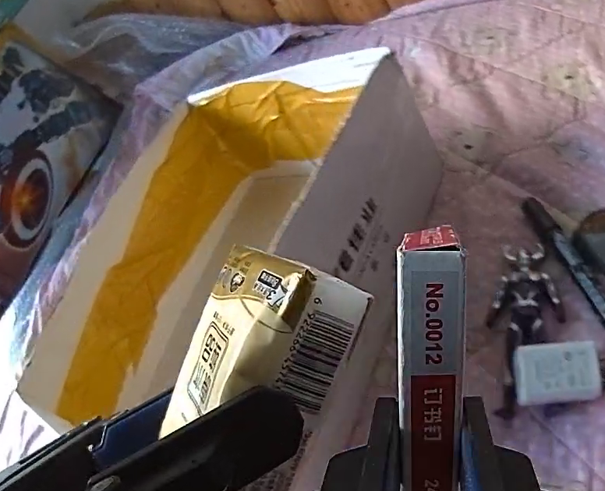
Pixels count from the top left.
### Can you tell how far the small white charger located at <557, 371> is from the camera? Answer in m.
That's 0.212 m.

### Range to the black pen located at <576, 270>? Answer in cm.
Around 25.4 cm.

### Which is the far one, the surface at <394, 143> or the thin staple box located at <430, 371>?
The surface at <394, 143> is farther.

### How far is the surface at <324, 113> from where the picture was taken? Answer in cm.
I'd say 38.8 cm.

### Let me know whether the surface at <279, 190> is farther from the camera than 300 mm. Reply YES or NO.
YES.

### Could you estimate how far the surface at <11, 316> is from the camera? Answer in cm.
Looks like 66.5 cm.

